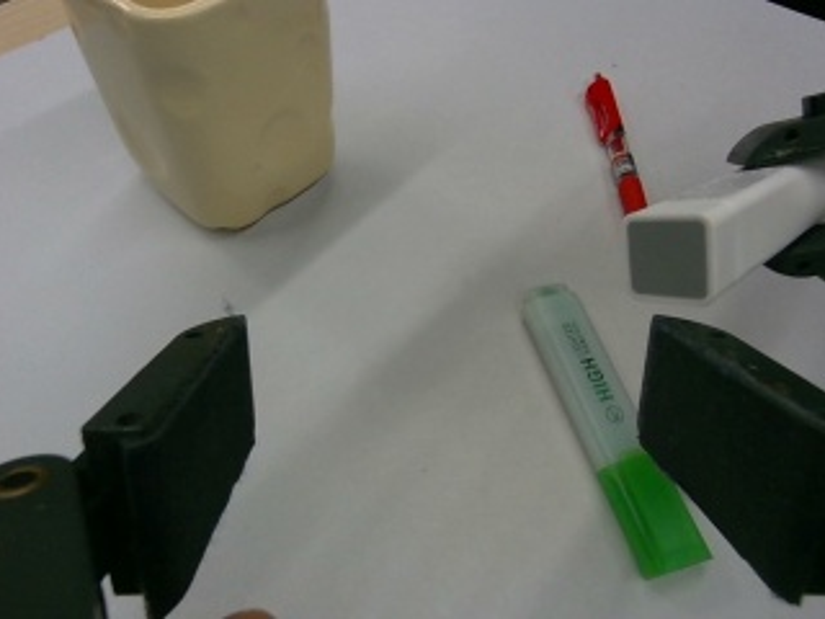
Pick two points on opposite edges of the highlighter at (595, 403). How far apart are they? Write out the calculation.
True span ≈ 11.9 cm
Opposite edges: (537, 287), (678, 569)
Apparent span = sqrt((678 - 537)^2 + (569 - 287)^2) = 315 px
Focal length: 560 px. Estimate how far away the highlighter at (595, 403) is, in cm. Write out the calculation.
Distance from the camera = focal length * true span / apparent span = 560 * 11.9 / 315 = 21.2 cm
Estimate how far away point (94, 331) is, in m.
0.241
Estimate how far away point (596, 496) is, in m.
0.212
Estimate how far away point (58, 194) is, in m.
0.283
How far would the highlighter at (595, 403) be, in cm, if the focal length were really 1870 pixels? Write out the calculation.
Distance from the camera = focal length * true span / apparent span = 1870 * 11.9 / 315 = 70.6 cm
